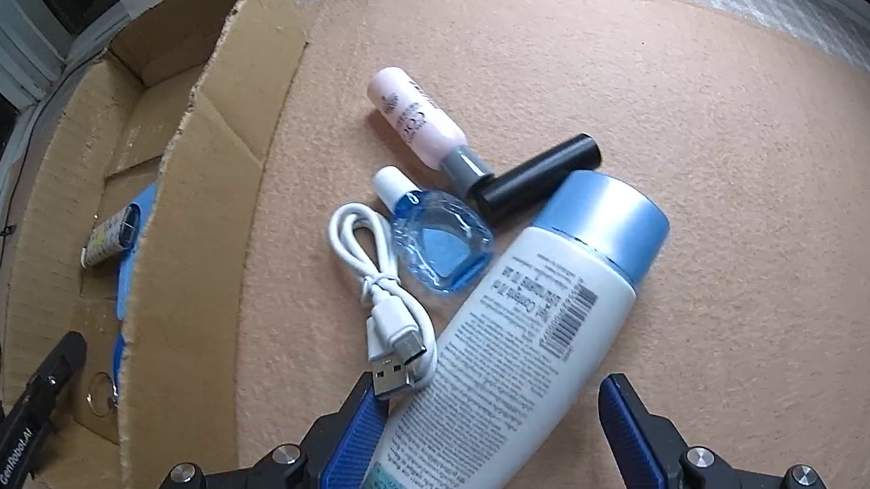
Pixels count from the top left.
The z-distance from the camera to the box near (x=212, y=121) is one hundred three millimetres.
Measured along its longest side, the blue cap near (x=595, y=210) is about forty millimetres.
